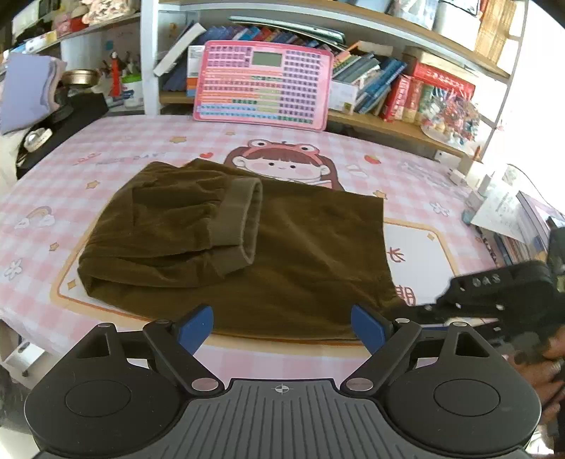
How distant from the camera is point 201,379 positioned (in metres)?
0.062

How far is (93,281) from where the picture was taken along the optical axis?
0.215m

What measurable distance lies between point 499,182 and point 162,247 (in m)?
0.614

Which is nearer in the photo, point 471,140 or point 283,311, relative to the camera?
point 283,311

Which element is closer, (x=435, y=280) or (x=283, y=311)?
(x=283, y=311)

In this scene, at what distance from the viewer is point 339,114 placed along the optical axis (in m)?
0.591

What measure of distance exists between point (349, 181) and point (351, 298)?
253mm

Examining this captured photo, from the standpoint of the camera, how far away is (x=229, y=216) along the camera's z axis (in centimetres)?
25.7

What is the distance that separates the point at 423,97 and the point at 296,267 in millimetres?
685

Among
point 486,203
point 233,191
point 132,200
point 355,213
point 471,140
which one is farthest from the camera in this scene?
point 471,140

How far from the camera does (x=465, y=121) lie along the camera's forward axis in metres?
0.538

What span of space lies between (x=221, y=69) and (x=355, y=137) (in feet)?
1.243

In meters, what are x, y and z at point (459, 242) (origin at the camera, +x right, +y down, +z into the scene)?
(0.286, -0.002, 0.363)

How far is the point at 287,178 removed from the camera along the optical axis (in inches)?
16.29

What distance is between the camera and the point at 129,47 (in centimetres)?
64.3

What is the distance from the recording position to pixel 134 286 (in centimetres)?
22.3

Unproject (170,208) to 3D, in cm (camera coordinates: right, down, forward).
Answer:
(-11.5, -3.6, 25.2)

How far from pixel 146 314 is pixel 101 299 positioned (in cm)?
5.6

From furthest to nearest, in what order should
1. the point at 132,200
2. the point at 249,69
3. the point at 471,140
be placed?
1. the point at 471,140
2. the point at 249,69
3. the point at 132,200

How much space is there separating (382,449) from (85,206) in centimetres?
43.0

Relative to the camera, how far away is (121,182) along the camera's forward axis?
0.361 m

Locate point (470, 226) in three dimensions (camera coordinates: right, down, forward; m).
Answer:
(0.349, -0.033, 0.405)

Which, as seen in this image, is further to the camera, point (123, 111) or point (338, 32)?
point (123, 111)
